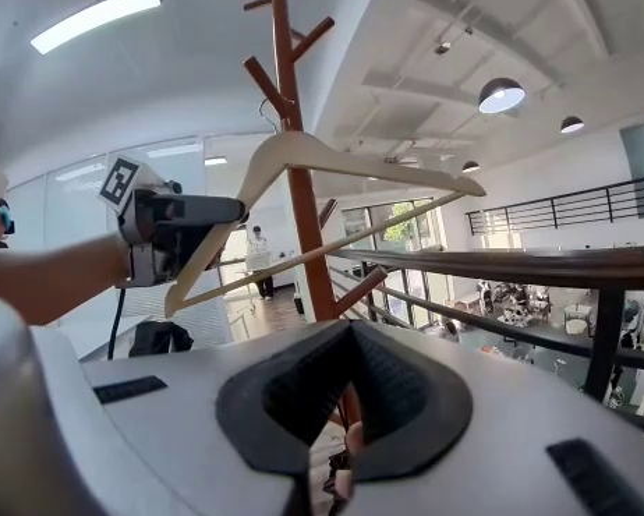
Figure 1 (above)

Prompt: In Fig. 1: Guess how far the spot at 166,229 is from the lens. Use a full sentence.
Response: The spot at 166,229 lies at roughly 0.23 m from the camera.

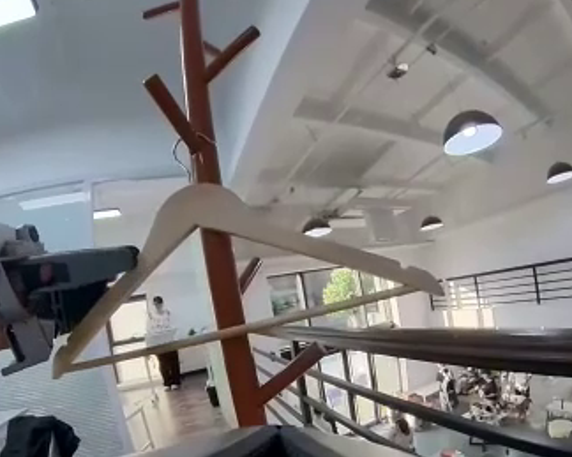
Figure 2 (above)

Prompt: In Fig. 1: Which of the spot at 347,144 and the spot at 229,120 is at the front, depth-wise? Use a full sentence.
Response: When the spot at 347,144 and the spot at 229,120 are compared by distance to the camera, the closer is the spot at 229,120.

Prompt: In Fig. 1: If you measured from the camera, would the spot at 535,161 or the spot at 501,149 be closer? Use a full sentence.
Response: Comparing how far the spot at 535,161 and the spot at 501,149 are from the camera, the nearer is the spot at 535,161.

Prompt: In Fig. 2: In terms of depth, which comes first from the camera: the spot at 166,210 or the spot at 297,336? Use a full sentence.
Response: Out of the spot at 166,210 and the spot at 297,336, closest to the camera is the spot at 166,210.

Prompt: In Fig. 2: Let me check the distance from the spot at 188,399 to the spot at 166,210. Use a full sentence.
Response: The direct distance between the spot at 188,399 and the spot at 166,210 works out to 3.89 m.

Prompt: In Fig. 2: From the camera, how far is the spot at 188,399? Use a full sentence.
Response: Looking through the camera, the spot at 188,399 is about 3.07 m away.

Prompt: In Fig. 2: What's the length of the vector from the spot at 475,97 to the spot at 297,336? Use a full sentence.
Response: The vector from the spot at 475,97 to the spot at 297,336 has a length of 4.13 m.

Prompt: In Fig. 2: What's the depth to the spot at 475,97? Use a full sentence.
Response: In camera coordinates, the spot at 475,97 has a depth of 3.35 m.

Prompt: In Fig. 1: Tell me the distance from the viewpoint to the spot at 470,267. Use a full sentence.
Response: The spot at 470,267 has a depth from the camera of 0.65 m.

